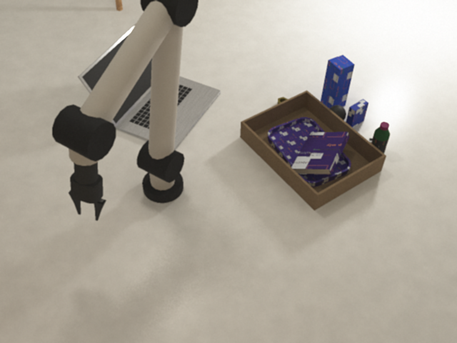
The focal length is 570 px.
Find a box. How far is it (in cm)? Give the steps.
Location: (337, 81)
Edges: (332, 105), (342, 54)
Apparent size = √((342 − 332)² + (105 − 54)²) = 52 px
Physical size ≈ 18.8 cm
Depth = focal length × physical size / apparent size = 570 × 18.8 / 52 = 206.1 cm
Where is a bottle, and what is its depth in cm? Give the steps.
Location: (381, 136)
Edges: (377, 148), (385, 121)
Apparent size = √((385 − 377)² + (148 − 121)²) = 28 px
Physical size ≈ 9.6 cm
Depth = focal length × physical size / apparent size = 570 × 9.6 / 28 = 195.4 cm
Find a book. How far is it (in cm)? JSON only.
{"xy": [320, 153], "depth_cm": 189.4}
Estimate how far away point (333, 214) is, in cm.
180.7
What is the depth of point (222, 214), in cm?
179.8
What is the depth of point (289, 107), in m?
2.083
